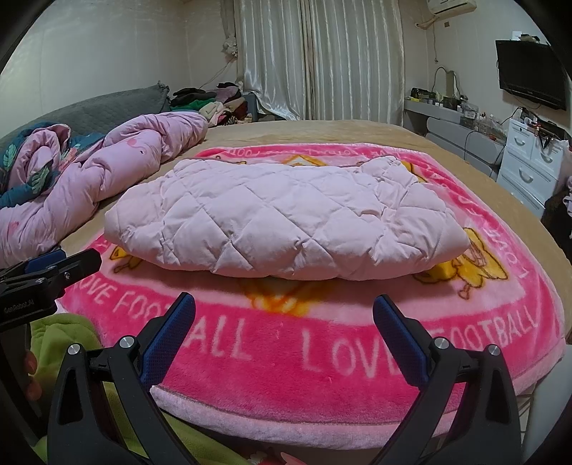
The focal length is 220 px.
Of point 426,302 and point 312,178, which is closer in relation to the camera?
point 426,302

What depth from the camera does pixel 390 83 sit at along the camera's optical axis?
209.8cm

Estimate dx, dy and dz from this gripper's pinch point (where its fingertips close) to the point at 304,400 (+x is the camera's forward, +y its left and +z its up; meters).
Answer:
(0.040, -0.019, -0.124)

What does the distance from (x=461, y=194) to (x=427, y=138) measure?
2.025 meters

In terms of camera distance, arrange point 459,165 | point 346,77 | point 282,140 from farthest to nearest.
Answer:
point 346,77, point 282,140, point 459,165

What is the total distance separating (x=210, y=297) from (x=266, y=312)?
0.081 m

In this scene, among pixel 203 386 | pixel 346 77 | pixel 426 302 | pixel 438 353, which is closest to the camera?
pixel 438 353

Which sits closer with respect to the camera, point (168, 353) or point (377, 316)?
point (168, 353)

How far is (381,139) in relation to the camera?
99.1 centimetres

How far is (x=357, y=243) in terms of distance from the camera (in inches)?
9.36

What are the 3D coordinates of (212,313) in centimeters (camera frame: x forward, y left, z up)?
(25.3, 8.9, -9.8)

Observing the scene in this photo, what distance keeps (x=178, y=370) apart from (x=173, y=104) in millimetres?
2331

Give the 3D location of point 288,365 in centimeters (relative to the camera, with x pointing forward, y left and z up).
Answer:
(20.1, -0.4, -13.5)

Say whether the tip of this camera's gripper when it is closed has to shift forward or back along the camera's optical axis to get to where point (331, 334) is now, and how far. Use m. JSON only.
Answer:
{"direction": "forward", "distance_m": 0.096}

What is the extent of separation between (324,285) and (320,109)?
2769 mm

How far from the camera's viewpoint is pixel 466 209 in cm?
39.3

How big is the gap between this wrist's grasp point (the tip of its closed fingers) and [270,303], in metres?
0.144

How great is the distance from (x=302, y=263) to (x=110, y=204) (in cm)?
83.2

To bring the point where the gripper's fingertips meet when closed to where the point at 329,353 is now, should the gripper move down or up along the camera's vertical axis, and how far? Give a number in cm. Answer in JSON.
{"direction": "down", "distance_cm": 9.0}

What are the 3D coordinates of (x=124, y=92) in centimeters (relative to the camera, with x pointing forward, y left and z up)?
(120.5, 138.0, 123.2)

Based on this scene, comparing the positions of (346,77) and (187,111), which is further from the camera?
(346,77)

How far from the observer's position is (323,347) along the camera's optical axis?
214 mm

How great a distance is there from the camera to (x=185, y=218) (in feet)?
0.973

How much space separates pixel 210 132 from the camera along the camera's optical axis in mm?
1603

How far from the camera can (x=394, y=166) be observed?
0.392 metres

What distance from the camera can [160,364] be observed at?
0.068 metres

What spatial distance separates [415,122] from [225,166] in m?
2.977
